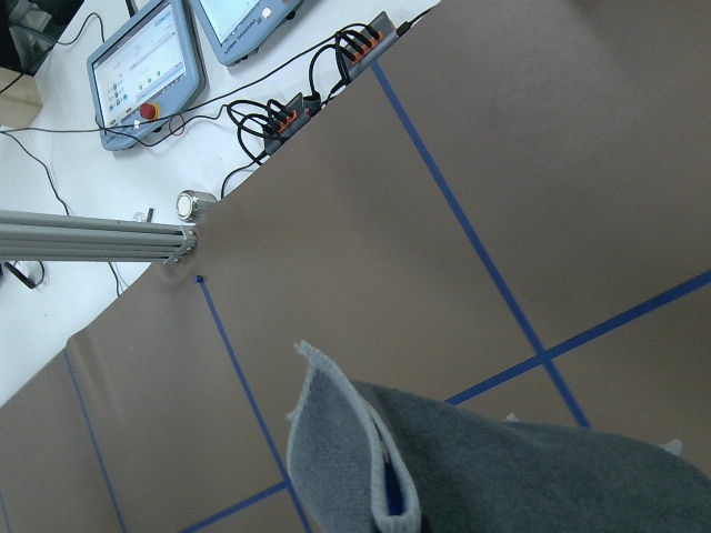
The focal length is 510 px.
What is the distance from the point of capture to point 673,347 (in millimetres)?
469

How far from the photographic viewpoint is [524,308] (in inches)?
21.20

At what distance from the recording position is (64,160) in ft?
3.851

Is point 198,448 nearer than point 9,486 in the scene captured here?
Yes

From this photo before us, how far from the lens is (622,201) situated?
491 mm

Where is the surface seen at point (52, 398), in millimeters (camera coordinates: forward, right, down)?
(1012, -600, 263)

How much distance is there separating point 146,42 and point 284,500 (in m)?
0.853

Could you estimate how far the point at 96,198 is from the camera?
3.643ft

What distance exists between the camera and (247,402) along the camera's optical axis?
2.435 feet

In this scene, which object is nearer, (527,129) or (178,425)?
(527,129)

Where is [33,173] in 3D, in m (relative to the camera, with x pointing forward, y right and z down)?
(1.247, -0.786, -0.222)

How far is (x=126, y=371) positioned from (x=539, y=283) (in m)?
0.708

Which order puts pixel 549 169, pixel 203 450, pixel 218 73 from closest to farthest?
pixel 549 169
pixel 203 450
pixel 218 73

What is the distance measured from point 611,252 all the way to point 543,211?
0.250 ft

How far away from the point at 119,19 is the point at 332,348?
875 millimetres

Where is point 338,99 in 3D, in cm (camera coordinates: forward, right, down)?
(66.0, -2.4, -21.3)

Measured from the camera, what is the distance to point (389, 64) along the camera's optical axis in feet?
2.040

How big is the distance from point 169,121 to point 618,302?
0.838 meters

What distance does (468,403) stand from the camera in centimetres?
57.1

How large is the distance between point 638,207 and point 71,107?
3.866 feet

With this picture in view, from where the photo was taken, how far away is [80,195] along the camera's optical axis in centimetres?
114.1

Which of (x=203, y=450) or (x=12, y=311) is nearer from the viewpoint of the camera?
(x=203, y=450)

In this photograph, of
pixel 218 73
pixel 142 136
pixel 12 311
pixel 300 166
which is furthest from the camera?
pixel 12 311
